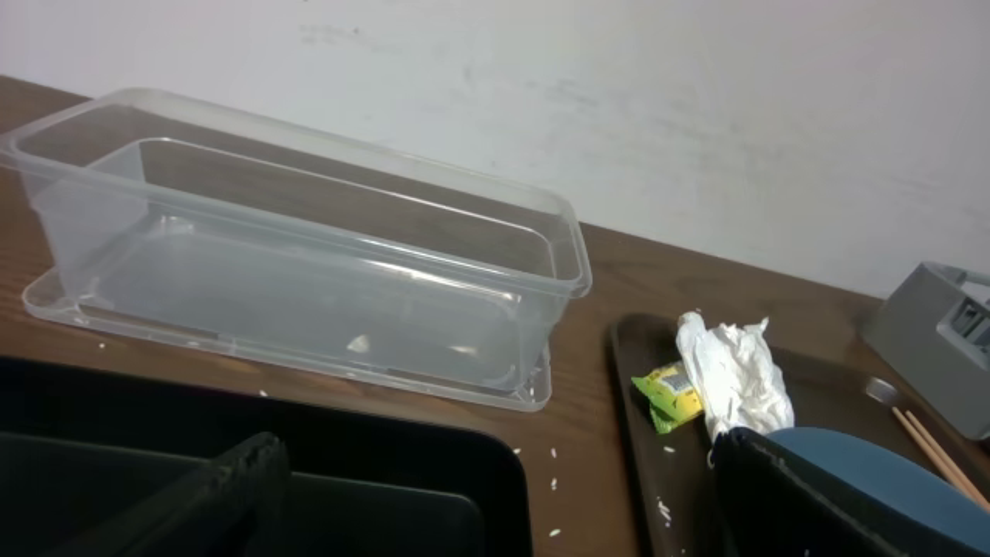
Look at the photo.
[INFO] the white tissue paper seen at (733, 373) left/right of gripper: Right.
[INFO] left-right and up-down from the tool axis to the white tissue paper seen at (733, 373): Right by 16.9 centimeters / down by 14.6 centimeters.
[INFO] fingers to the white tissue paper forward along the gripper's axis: 22.3 centimeters.
